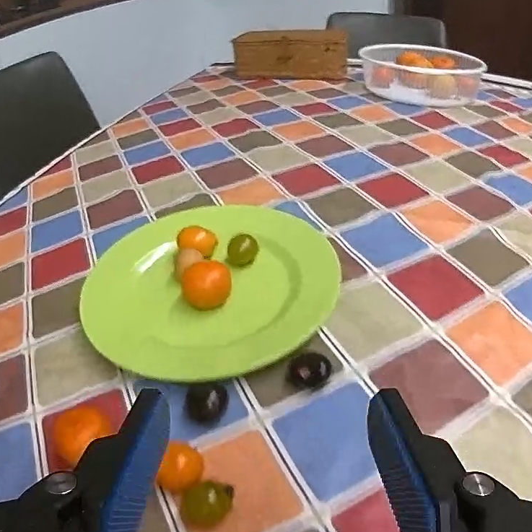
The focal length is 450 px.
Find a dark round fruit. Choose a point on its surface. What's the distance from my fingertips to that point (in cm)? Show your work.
Where the fingertips would meet: at (272, 399), depth ≈ 12.9 cm
Dark round fruit: at (307, 371), depth ≈ 28.0 cm
Ahead = object depth - fingertip depth = 28.0 - 12.9 = 15.1 cm
Right of the fingertips ≈ 2.4 cm
Down from the fingertips ≈ 2.4 cm
Total distance = √(ahead² + right² + down²) = √(15.1² + 2.4² + 2.4²) = 15.5 cm
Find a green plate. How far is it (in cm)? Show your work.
Location: (139, 322)
Edges: (80, 312), (340, 273)
Span in pixels = √((340 - 80)² + (312 - 273)²) = 263 px
Real span ≈ 21.1 cm
Depth = focal length · real span / span in pixels = 450 · 21.1 / 263 = 36.1 cm
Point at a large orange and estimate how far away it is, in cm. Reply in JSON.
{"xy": [83, 423], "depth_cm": 24.1}
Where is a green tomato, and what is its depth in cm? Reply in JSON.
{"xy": [244, 247], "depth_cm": 37.9}
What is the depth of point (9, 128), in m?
0.94
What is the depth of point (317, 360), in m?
0.28
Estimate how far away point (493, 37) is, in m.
1.82
